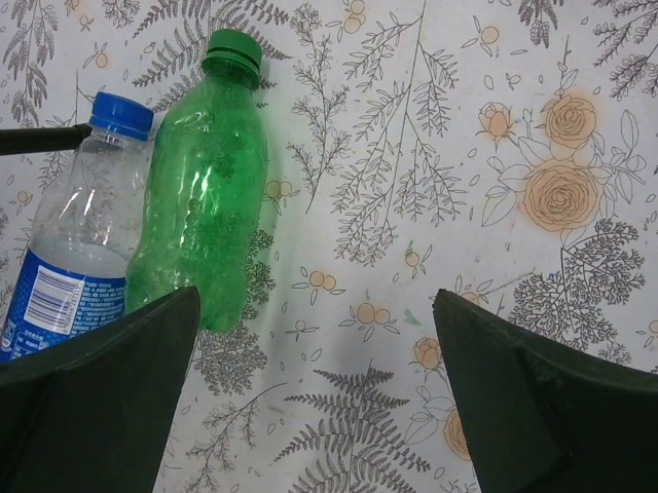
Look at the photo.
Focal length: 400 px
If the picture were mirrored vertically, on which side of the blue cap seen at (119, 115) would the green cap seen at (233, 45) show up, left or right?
Right.
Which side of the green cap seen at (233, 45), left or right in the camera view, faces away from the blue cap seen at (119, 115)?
Right.
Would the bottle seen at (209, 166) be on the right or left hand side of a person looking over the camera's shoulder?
Left.
